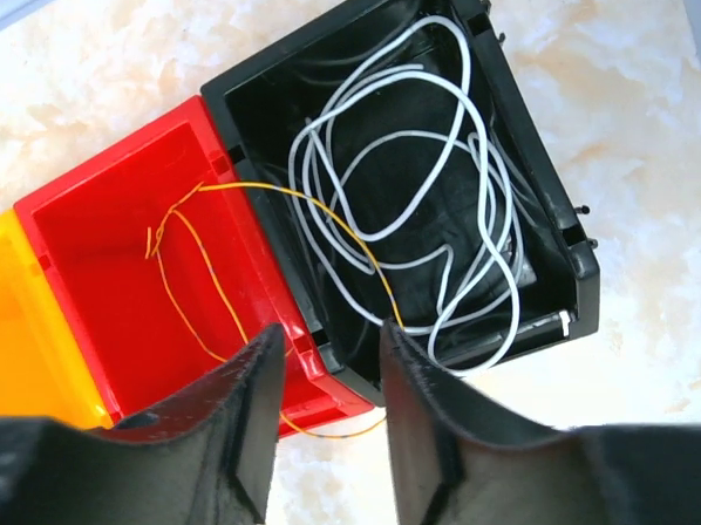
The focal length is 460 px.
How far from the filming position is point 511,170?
0.20 metres

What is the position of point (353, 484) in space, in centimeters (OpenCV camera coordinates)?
(0.2, 14.5, 29.6)

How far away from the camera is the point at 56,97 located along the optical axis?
12.27 inches

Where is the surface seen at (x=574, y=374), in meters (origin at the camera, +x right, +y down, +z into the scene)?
(0.127, 0.063, 0.259)

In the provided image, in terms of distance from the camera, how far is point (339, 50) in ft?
0.66

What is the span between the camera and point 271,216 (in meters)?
0.20

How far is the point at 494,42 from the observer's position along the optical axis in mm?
177

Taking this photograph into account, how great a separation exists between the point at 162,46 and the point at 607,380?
0.34 meters

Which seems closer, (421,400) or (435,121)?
(421,400)

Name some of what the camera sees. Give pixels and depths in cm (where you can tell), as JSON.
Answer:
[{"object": "thin yellow wire", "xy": [209, 265]}, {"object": "black bin", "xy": [521, 196], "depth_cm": 21.2}, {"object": "red bin", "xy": [123, 244], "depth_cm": 28.1}]

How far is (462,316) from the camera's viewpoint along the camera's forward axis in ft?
0.81

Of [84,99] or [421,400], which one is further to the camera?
[84,99]

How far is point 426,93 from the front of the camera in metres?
0.26

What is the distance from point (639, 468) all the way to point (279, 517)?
1.082 feet

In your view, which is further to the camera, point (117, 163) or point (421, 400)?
point (117, 163)

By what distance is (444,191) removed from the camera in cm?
25.9

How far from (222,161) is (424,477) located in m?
0.17

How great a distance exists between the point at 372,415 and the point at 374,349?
7.4cm
